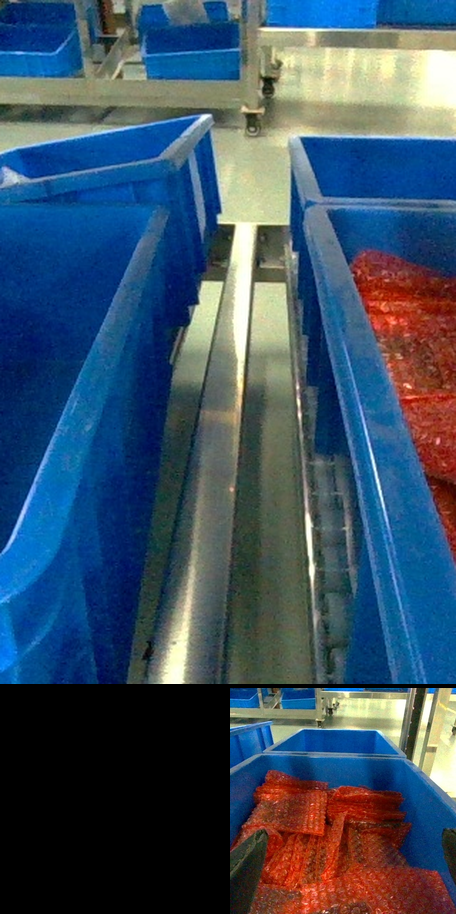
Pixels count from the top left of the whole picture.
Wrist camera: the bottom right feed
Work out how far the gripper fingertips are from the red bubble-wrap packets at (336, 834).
23.6 cm.
